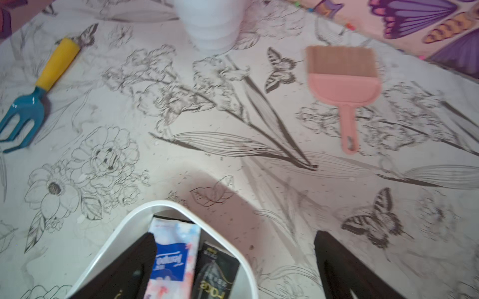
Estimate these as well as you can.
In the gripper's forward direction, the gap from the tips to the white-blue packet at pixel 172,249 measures 5 centimeters.
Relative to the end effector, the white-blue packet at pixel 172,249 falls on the left.
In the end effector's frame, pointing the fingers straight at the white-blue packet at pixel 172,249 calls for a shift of 7 centimeters to the left and 8 centimeters down.
